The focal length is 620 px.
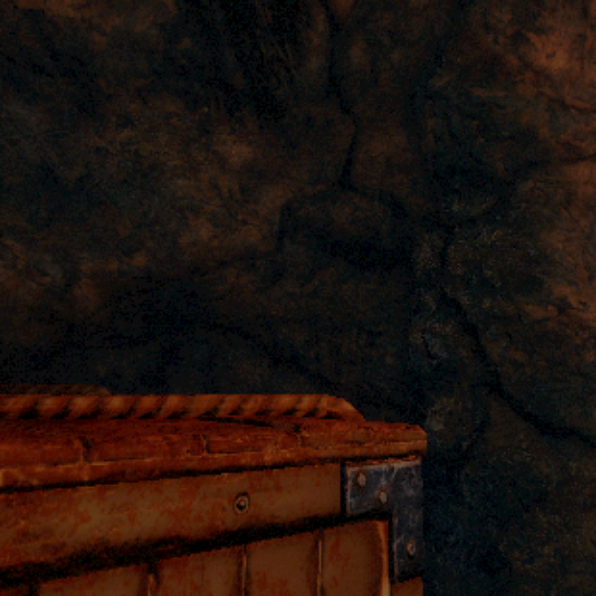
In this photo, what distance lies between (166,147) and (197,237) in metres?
0.77

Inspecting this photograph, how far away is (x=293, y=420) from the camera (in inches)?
47.4

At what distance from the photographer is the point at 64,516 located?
2.65ft

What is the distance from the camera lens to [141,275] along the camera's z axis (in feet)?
14.7

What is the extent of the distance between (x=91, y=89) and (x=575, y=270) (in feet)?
12.5

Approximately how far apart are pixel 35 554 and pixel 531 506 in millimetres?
4318

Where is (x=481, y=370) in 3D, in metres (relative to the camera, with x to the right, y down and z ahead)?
(1.35, 0.49, 4.71)

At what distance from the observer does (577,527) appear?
14.0 feet

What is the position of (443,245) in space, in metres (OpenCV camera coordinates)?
(1.21, -0.48, 5.15)

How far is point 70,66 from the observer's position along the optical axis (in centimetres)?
434

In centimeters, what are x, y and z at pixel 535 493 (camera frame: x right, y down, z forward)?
(160, 127, 446)

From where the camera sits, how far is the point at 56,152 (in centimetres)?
460

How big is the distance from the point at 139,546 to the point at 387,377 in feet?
14.3

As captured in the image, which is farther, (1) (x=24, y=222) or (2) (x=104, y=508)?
(1) (x=24, y=222)

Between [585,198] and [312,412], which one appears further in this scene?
[585,198]

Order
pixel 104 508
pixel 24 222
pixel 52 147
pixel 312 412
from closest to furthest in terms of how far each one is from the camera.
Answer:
1. pixel 104 508
2. pixel 312 412
3. pixel 24 222
4. pixel 52 147

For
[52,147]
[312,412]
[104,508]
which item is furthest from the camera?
[52,147]

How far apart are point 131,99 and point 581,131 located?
3458 mm

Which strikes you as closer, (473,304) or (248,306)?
(473,304)

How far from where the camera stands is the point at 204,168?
4733 millimetres

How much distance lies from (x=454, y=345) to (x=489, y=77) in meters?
2.10

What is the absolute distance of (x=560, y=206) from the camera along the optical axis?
4585mm

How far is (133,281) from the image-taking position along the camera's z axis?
14.7 feet
